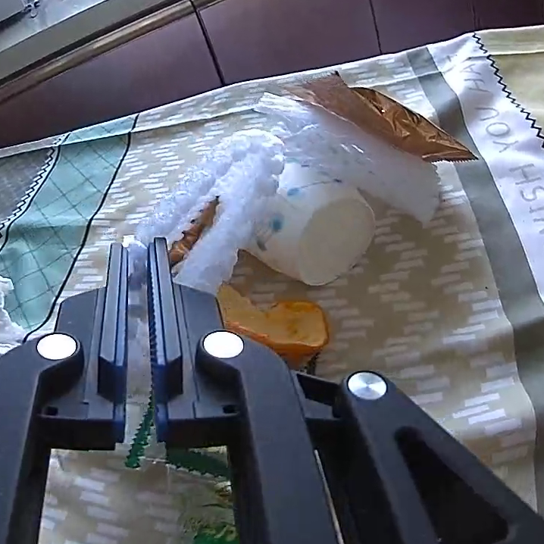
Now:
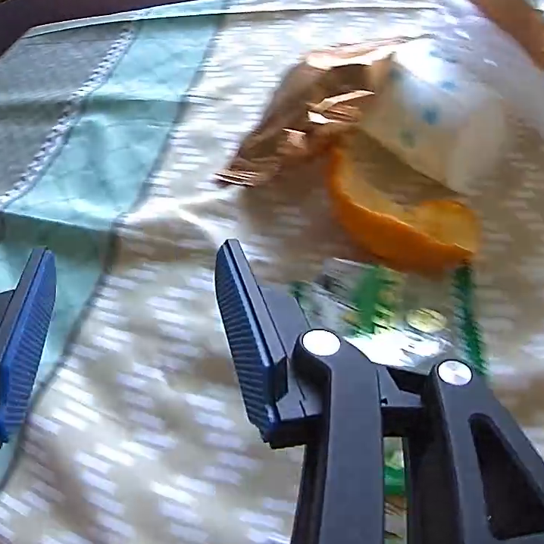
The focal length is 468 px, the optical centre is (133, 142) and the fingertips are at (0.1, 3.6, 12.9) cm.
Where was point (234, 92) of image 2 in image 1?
[132, 211]
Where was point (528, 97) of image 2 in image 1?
[388, 183]
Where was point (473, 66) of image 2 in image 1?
[324, 167]
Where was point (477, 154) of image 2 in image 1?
[331, 250]
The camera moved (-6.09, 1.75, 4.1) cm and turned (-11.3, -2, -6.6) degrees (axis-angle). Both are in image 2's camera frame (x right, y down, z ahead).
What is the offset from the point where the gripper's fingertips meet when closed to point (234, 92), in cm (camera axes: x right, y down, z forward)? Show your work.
In image 1: (132, 211)
Lens distortion: small
With the camera's turn undone = (132, 211) rotated by (11.3, 2, 6.6) degrees = (146, 119)
Parallax in x = 146 − 234 = -88 px
Pixels from centre = 146 − 133 = 13 px
Depth = (focal length × move right − pixels from centre × move ahead) ÷ parallax = (468 × (-6.09) − 13 × 4.1) ÷ (-88) = (-2850.12 − 53.3) ÷ (-88) = -2903.42 ÷ (-88) = 33.0 cm
Right of the camera ≈ 7.3 cm
Down from the camera ≈ -3.6 cm
From the fingertips = (right, down, depth) − fingertips = (7.3, -3.6, 33.0) − (0.1, 3.6, 12.9) = (7.2, -7.2, 20.1) cm
Would the fingertips close on that exact spot? no
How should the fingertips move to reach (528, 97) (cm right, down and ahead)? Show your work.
In image 1: (388, 183)
Lens distortion: too large to triangulate
Depth by eye ≈ 17.1 cm
Right of the camera ≈ 19.8 cm
Down from the camera ≈ -2.3 cm
From the fingertips = (right, down, depth) − fingertips = (19.8, -2.3, 17.1) − (0.1, 3.6, 12.9) = (19.7, -5.9, 4.2) cm
Would the fingertips close on that exact spot? no
